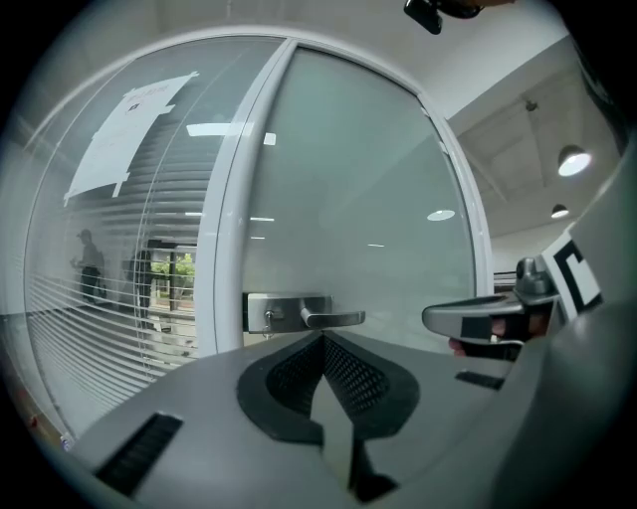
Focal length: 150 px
1. Looking at this photo, what's the depth of pixel (324, 139)? Measure in cm.
33.9cm
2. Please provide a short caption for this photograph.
A wide-angle view shows a gripper positioned in front of a frosted glass door in a bright interior.
3. Of the handle near (318, 316) and pixel (274, 225), which has the smaller depth?
The handle near (318, 316)
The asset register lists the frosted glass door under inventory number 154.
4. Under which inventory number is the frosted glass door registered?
The frosted glass door is registered under inventory number 154.
5. nearer the camera? pixel (420, 306) or pixel (281, 171)
Pixel (281, 171)
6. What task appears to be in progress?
Opening or closing a door
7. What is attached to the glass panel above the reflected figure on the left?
A white sheet of paper
